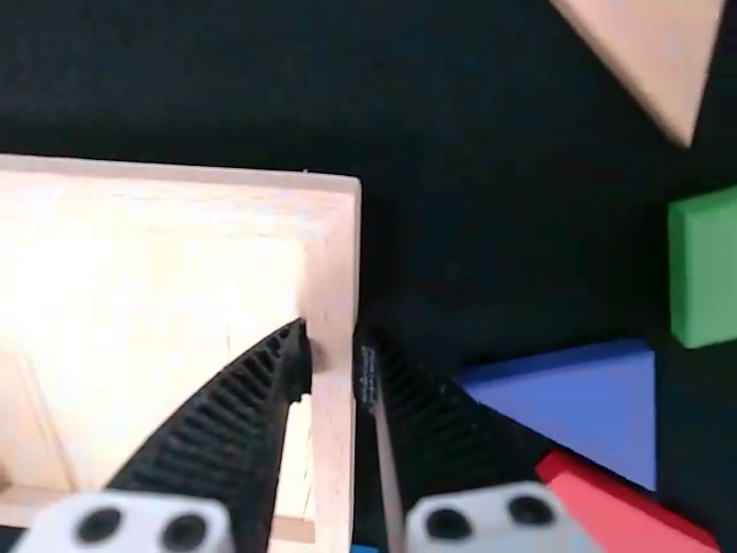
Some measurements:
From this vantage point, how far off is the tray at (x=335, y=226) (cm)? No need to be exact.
11
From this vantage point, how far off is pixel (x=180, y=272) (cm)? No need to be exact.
13
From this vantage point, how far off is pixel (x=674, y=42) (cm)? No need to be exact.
10
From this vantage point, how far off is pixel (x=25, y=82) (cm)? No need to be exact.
11
